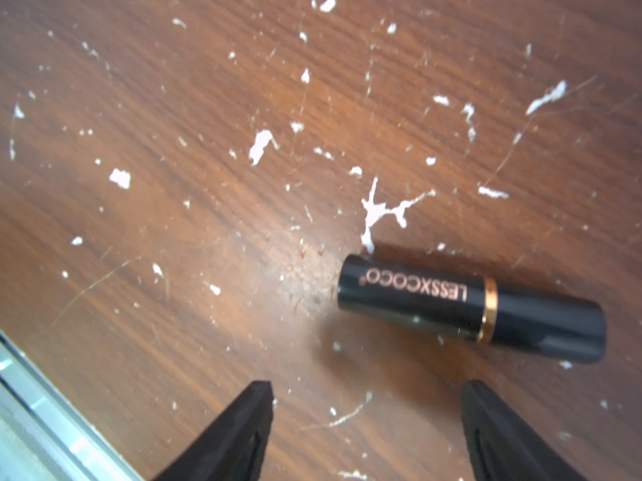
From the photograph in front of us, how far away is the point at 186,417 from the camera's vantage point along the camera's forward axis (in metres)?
0.153

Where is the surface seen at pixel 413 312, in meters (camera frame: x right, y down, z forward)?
(0.032, 0.023, 0.088)

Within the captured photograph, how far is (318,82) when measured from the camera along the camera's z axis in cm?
11.3

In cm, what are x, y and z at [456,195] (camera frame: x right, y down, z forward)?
(5.1, -1.6, 9.6)

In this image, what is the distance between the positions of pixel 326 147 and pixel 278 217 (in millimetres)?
35

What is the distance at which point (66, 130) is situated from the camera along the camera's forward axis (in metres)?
0.168

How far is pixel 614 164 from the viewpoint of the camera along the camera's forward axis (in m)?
0.078

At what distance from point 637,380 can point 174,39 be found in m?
0.227

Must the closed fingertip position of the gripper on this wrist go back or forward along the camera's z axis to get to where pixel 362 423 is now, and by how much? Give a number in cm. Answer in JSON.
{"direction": "forward", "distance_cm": 2.0}

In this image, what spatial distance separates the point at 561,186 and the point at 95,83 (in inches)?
8.67

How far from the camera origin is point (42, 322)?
0.191 metres

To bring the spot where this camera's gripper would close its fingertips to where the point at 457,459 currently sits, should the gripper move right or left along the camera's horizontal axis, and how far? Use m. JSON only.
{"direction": "right", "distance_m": 0.041}

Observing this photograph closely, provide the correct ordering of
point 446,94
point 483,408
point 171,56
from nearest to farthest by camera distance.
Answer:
point 483,408 → point 446,94 → point 171,56

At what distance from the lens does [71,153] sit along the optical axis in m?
0.168

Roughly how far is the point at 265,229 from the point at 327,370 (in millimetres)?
64

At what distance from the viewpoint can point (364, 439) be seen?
0.375ft

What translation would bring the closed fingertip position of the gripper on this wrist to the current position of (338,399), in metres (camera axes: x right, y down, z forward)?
(-0.005, 0.014, 0.023)

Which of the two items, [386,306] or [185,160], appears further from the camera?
[185,160]

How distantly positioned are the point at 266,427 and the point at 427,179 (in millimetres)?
100

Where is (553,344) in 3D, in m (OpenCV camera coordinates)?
(0.073, 0.031, 0.076)

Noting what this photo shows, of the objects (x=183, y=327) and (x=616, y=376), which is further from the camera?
(x=183, y=327)

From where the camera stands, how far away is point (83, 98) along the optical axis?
161 millimetres

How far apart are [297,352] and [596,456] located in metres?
0.116

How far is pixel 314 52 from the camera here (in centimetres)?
11.3

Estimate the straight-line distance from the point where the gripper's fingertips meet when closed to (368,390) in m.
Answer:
0.021

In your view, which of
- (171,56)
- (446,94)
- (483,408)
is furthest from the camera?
(171,56)

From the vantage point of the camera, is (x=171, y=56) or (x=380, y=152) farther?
(x=171, y=56)
